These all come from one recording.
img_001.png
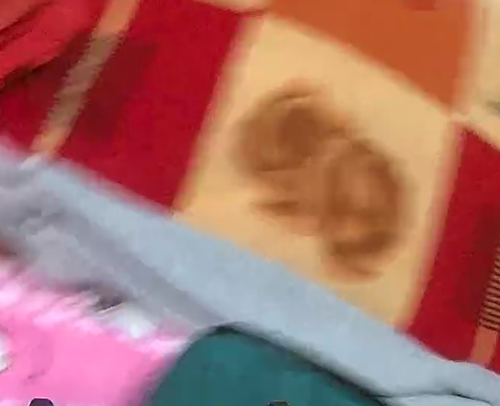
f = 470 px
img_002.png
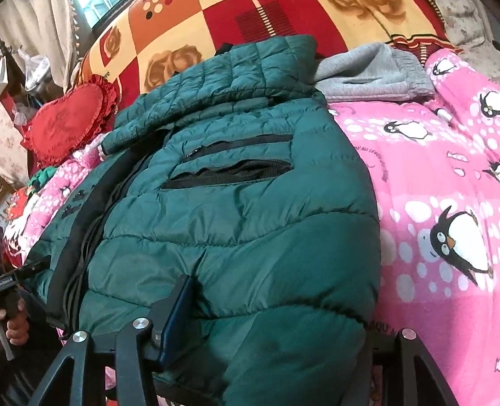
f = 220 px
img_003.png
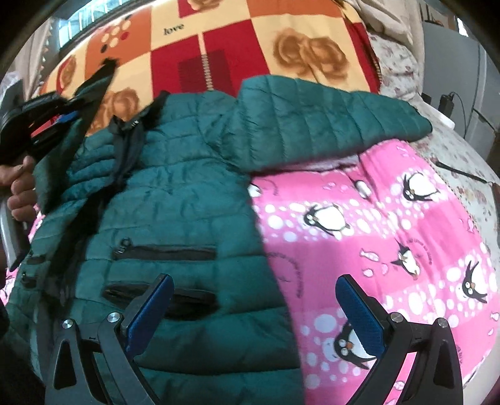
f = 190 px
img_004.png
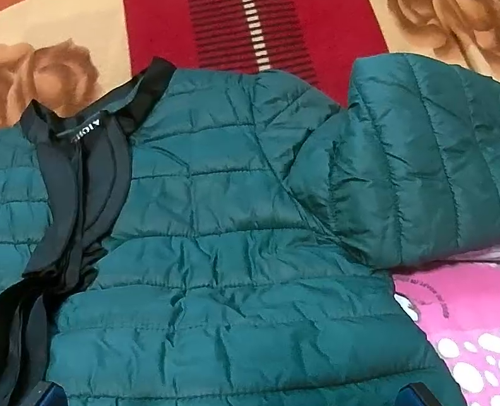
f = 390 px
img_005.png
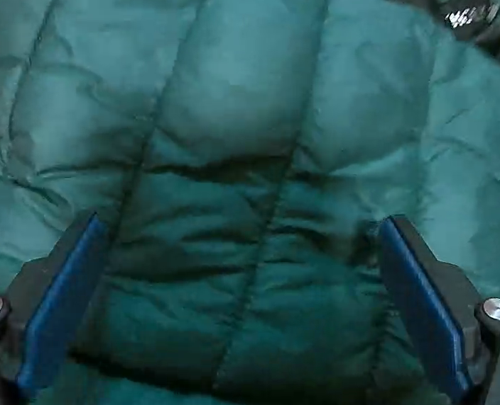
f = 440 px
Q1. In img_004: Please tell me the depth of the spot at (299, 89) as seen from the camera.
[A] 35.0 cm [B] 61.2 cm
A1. [A]

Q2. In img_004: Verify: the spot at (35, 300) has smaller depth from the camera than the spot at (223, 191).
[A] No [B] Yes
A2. [B]

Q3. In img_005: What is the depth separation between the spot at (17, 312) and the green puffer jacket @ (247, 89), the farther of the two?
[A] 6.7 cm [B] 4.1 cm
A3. [A]

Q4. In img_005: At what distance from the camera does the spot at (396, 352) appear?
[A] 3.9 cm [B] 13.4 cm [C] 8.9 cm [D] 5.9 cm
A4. [B]

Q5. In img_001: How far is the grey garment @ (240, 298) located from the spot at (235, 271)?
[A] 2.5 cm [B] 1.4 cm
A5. [A]

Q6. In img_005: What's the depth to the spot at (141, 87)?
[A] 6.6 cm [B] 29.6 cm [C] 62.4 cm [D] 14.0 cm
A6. [D]

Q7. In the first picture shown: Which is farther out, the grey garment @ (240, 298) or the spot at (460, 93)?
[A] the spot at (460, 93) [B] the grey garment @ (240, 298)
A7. [A]

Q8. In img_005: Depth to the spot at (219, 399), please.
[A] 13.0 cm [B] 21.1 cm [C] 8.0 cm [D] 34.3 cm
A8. [A]

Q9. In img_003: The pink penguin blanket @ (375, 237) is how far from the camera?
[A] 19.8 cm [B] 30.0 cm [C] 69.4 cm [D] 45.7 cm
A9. [A]

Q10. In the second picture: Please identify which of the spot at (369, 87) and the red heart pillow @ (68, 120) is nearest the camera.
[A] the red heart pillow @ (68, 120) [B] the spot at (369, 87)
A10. [B]

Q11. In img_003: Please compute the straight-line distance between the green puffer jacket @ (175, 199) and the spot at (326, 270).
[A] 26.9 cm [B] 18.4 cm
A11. [B]

